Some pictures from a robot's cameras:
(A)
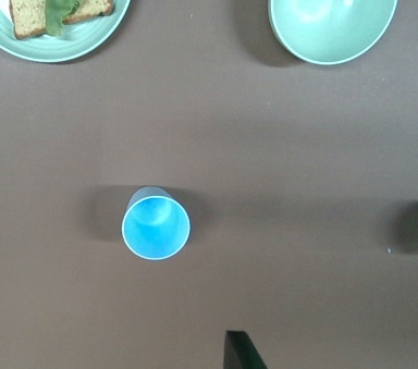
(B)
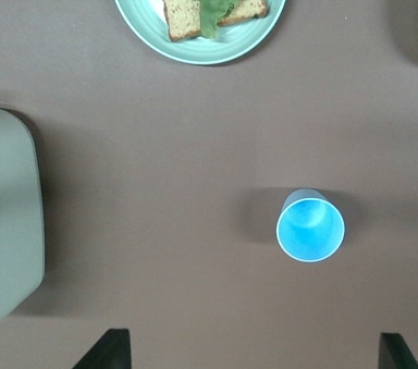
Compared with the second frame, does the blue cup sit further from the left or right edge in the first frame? right
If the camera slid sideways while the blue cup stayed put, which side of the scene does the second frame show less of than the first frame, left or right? right
